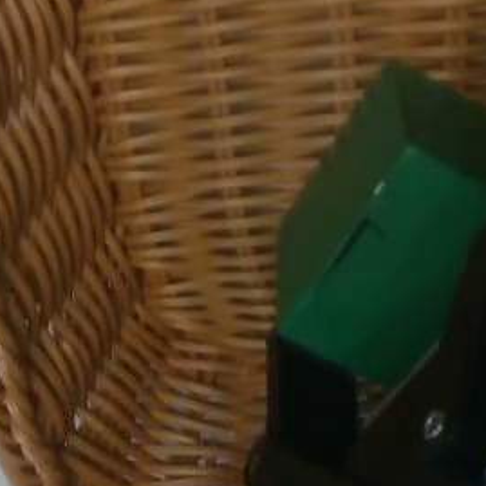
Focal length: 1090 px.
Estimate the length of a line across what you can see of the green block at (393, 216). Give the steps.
True size ~ 6.6 cm
Edges: (322, 358), (455, 93)
Size in pixels = sqrt((455 - 322)**2 + (358 - 93)**2) = 297 px
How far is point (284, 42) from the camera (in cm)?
25.2
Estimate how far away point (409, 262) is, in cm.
21.9
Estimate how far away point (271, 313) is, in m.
0.29
